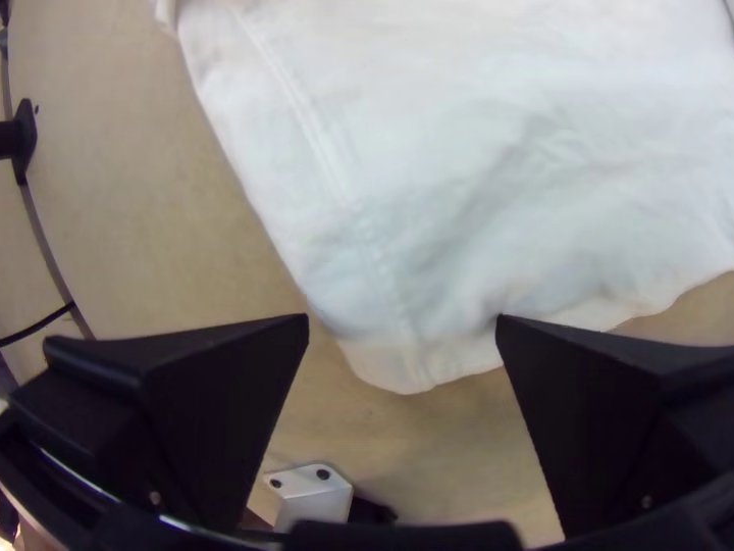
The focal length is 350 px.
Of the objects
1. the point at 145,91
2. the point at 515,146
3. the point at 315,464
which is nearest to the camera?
the point at 515,146

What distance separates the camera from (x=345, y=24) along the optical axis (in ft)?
0.32

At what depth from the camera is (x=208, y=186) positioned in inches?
5.27

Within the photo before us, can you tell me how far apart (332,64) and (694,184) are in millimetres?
148

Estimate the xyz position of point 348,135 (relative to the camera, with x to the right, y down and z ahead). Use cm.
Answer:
(-0.7, -4.4, 10.5)

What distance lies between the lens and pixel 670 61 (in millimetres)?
78

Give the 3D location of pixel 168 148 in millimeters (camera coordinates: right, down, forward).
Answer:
(-91, -53, 131)

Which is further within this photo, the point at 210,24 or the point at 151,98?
the point at 151,98

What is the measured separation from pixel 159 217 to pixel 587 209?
17.9 cm

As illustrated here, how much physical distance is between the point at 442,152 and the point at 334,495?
18.5cm

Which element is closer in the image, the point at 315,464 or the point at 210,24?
the point at 210,24

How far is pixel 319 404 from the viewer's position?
16.2 cm

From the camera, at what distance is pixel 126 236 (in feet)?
0.50

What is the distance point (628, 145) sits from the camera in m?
0.09

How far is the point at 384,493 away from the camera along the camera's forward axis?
18.1 cm

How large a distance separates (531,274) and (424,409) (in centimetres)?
8.2

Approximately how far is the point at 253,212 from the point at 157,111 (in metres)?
0.07

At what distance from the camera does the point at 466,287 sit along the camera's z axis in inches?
4.36

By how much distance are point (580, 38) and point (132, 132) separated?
19.8 cm

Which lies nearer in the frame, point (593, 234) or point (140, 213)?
point (593, 234)

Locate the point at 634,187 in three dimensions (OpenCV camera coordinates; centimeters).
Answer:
(9.6, -2.9, 9.6)

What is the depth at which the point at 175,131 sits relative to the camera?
12.8cm

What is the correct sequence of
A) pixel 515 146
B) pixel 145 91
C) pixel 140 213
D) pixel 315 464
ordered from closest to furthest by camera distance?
pixel 515 146 → pixel 145 91 → pixel 140 213 → pixel 315 464
